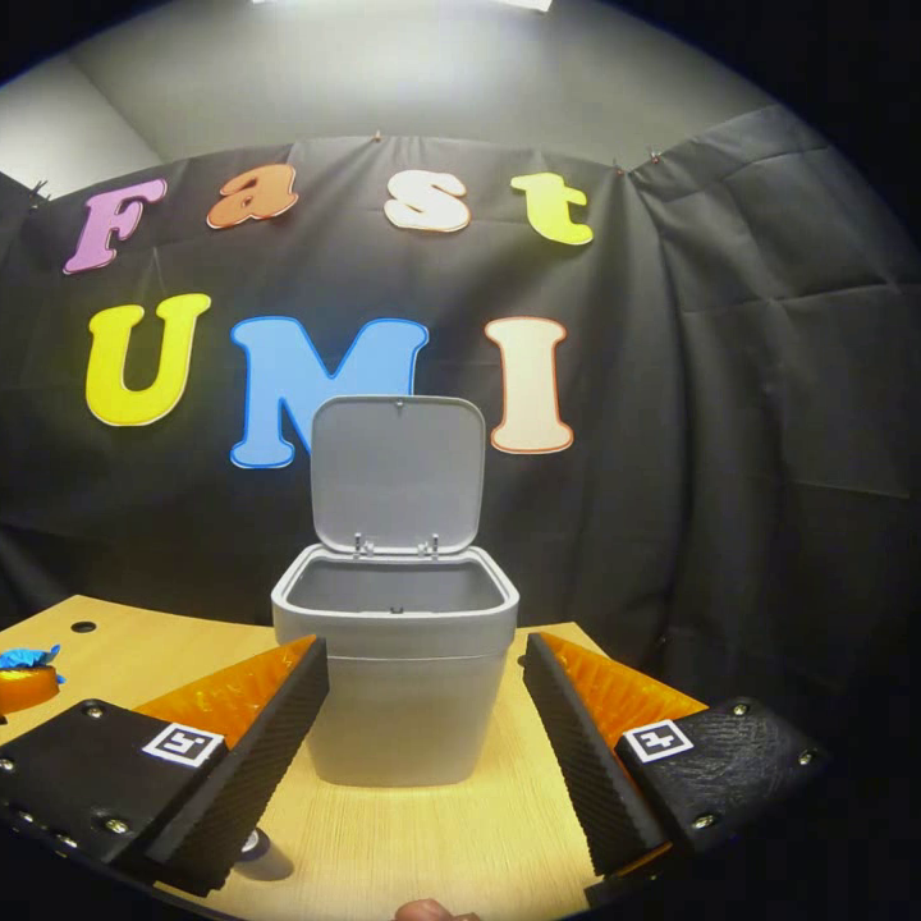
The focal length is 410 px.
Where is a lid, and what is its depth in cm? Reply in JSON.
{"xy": [395, 462], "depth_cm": 45.5}
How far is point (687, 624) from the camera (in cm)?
72.8
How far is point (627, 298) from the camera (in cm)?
75.6
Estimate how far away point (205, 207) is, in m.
0.626
